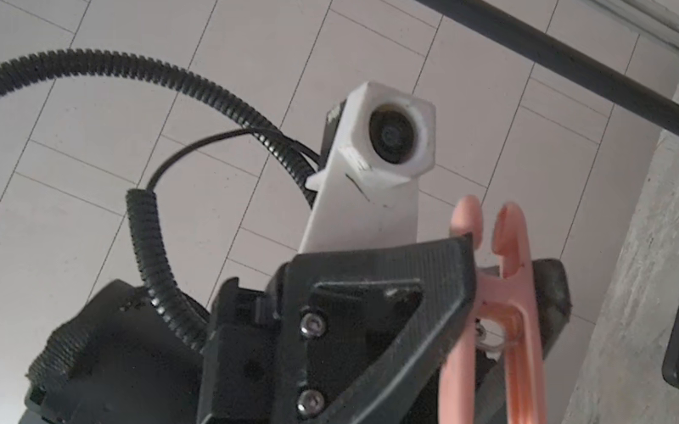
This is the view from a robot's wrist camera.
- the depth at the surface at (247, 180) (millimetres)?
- 726 millimetres, roughly.
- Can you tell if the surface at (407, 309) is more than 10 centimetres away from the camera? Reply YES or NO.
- YES.
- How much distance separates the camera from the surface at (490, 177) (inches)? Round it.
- Close to 28 inches.
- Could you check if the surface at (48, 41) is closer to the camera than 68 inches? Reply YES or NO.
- YES.
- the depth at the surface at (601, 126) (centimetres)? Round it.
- Estimated at 71 centimetres.
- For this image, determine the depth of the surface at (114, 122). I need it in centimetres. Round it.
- Looks like 74 centimetres.
